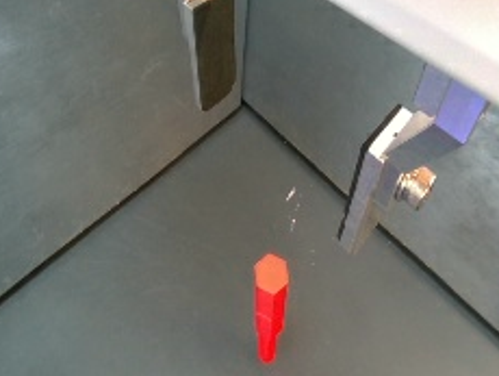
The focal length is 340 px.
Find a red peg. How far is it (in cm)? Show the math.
Location: (272, 272)
Opposite edges: (257, 308), (285, 308)
Span in pixels = 285 - 257 = 28 px
True span ≈ 1.9 cm
Depth = focal length × true span / span in pixels = 340 × 1.9 / 28 = 23.1 cm
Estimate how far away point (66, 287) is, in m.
0.321
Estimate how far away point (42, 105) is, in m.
0.319
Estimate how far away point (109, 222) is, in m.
0.357
